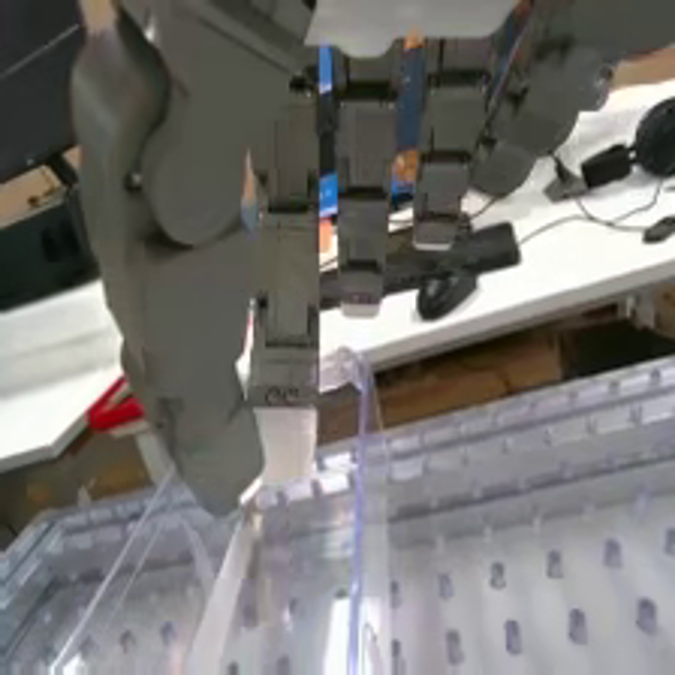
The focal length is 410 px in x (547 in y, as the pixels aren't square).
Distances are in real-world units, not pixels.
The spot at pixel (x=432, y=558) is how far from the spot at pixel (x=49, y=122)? 1.147 m
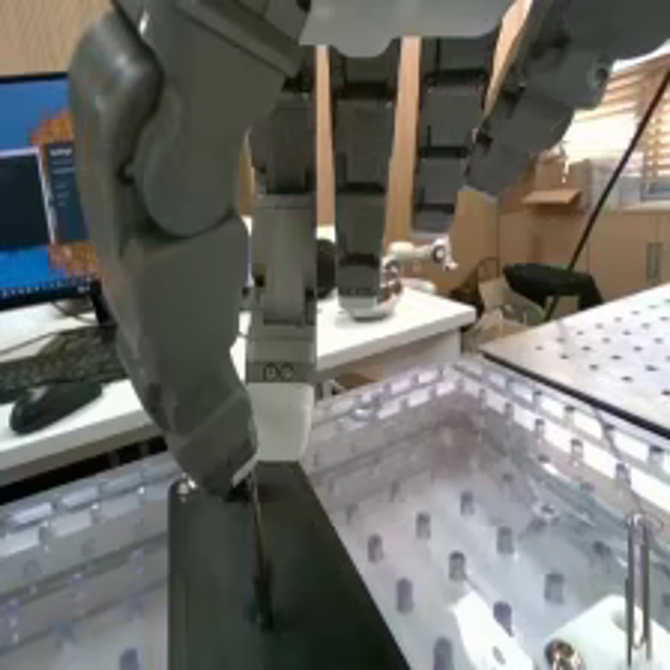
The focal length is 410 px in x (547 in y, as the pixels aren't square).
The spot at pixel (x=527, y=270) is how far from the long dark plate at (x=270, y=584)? 2.515 m
